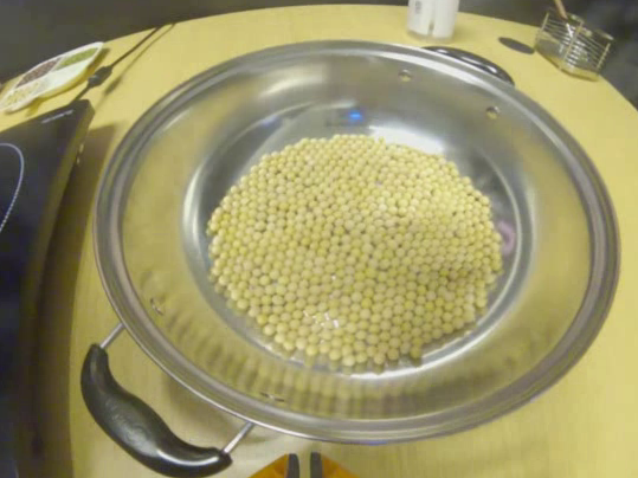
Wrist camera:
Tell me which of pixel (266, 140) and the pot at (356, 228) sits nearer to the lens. the pot at (356, 228)
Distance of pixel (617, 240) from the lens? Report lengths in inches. 6.3in
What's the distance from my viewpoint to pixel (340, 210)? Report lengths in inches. 9.7in
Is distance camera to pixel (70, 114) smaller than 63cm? yes
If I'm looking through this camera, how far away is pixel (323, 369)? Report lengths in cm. 18.6cm
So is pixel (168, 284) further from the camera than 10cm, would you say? yes
